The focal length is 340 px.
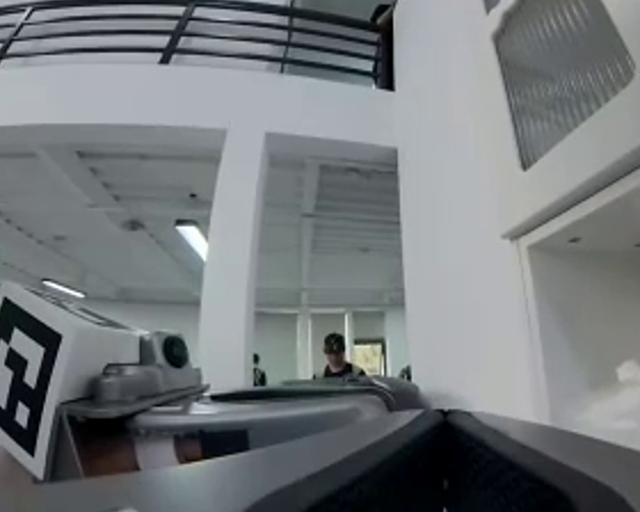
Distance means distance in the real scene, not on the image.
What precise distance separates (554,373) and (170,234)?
161.07 inches

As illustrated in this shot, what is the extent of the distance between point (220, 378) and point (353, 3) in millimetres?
3572

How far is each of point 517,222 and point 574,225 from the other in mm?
73

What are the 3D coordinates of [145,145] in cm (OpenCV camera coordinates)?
(-113.8, -66.7, 220.5)

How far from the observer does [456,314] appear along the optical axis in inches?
44.49

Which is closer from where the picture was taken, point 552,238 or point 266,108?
point 552,238

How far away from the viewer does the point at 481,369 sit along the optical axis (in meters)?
0.920

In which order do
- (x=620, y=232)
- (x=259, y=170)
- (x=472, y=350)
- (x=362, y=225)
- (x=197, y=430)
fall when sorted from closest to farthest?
(x=197, y=430), (x=620, y=232), (x=472, y=350), (x=259, y=170), (x=362, y=225)

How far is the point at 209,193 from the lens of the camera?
126.75 inches

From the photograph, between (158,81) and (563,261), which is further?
(158,81)

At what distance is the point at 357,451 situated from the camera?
8.4 cm

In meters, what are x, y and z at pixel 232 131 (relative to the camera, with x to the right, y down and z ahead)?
(-0.521, -0.687, 1.981)

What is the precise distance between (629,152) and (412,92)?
70.95 inches

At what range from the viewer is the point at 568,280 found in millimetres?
341

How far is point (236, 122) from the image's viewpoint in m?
1.998

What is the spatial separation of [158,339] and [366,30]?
9.969 ft

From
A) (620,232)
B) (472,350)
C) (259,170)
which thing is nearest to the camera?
(620,232)

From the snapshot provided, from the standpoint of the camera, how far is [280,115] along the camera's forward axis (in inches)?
79.63

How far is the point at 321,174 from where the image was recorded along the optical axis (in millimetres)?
2547

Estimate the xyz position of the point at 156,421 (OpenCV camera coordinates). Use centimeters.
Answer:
(-6.8, 6.5, 13.8)

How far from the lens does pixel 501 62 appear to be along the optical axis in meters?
0.393

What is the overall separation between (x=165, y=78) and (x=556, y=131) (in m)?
2.380

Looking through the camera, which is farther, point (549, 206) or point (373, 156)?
point (373, 156)
